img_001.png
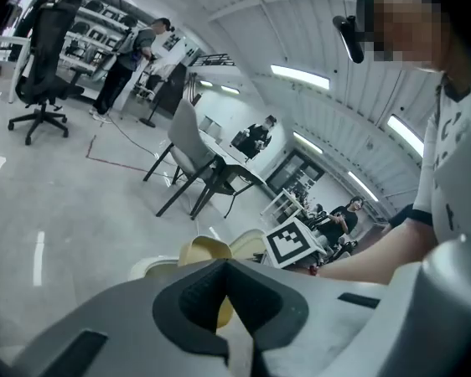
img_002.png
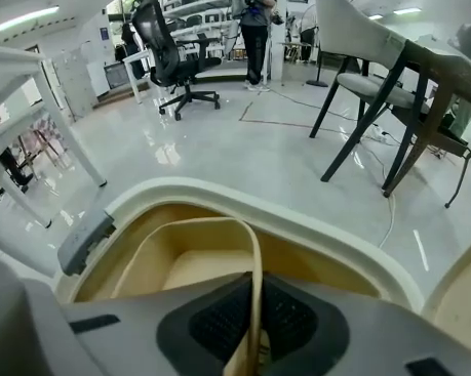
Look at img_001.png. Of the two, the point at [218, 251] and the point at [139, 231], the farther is the point at [139, 231].
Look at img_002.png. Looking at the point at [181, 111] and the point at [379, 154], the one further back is the point at [181, 111].
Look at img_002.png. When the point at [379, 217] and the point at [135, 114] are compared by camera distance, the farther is the point at [135, 114].
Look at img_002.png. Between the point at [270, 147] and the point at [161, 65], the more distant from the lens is the point at [161, 65].
